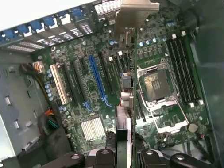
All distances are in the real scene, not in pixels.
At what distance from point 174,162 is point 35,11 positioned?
225 mm

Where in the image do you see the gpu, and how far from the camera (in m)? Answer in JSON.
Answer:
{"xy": [125, 123], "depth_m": 0.133}

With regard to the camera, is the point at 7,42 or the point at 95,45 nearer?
the point at 7,42

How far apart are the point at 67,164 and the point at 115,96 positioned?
288 mm

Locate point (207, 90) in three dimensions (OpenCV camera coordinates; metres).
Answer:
(0.195, 0.014, 0.351)

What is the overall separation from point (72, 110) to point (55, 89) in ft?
0.191

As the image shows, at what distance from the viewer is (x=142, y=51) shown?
36.7cm

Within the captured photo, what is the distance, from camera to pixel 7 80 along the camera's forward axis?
0.902ft

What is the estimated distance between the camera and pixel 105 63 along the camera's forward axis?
37.2 centimetres

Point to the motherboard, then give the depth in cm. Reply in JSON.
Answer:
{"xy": [85, 113], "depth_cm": 38.3}

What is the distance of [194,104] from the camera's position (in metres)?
0.362

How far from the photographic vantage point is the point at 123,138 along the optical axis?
127 mm

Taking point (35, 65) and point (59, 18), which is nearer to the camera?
point (59, 18)

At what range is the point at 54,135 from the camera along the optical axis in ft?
1.036

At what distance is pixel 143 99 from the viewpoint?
0.375 meters

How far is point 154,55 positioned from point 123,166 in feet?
0.937

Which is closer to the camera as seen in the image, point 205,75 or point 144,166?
point 144,166

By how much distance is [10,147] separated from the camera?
24.1 centimetres

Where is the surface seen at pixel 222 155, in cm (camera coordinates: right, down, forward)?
(23.5, 15.1, 36.0)
